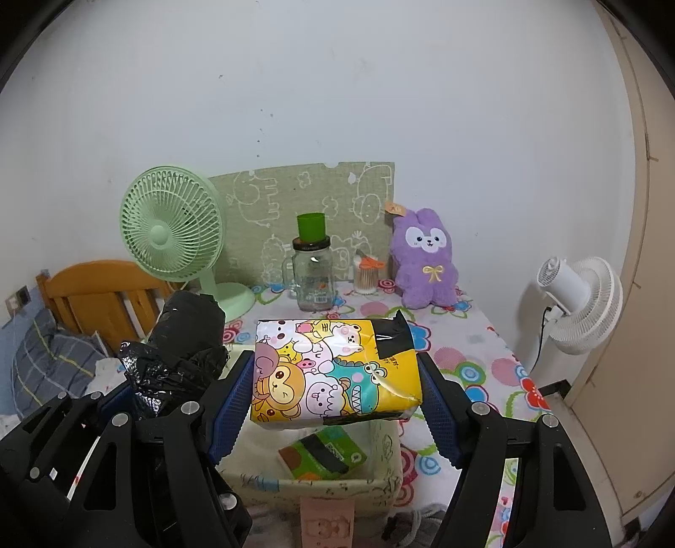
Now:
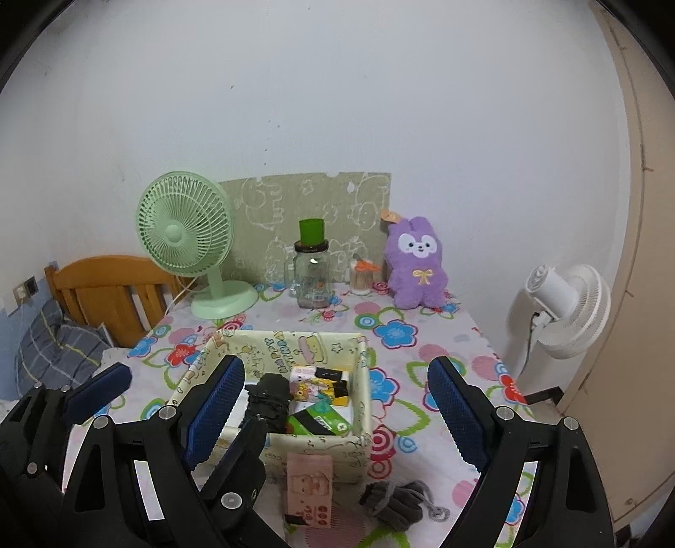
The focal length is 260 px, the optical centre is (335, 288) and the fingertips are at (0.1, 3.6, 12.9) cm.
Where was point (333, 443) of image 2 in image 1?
[356, 490]
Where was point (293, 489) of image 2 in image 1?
[308, 532]
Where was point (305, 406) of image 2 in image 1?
[314, 430]
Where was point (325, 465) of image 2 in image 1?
[345, 509]
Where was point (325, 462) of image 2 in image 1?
[346, 506]
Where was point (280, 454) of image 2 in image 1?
[291, 497]
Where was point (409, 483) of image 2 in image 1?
[435, 511]
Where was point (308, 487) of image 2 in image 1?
[325, 530]
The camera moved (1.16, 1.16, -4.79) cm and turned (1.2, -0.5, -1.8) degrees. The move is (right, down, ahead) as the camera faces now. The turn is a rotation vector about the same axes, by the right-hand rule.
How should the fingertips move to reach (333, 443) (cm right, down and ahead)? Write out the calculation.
In image 1: (356, 490)
Lens distortion: too large to triangulate
Depth by eye ≈ 17.9 cm
Right of the camera ≈ -0.2 cm
Down from the camera ≈ 12.2 cm
Offset = (right, down, depth) − fingertips = (-0.2, 12.2, 17.9) − (0.1, 3.6, 12.9) = (-0.3, 8.6, 5.0) cm
Between the fingers? no
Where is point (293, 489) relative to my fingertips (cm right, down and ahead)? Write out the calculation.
In image 1: (308, 532)
Lens distortion: too large to triangulate
Depth by eye ≈ 17.8 cm
Right of the camera ≈ -3.8 cm
Down from the camera ≈ 17.8 cm
Offset = (right, down, depth) − fingertips = (-3.8, 17.8, 17.8) − (0.1, 3.6, 12.9) = (-3.9, 14.2, 4.9) cm
Between the fingers? no
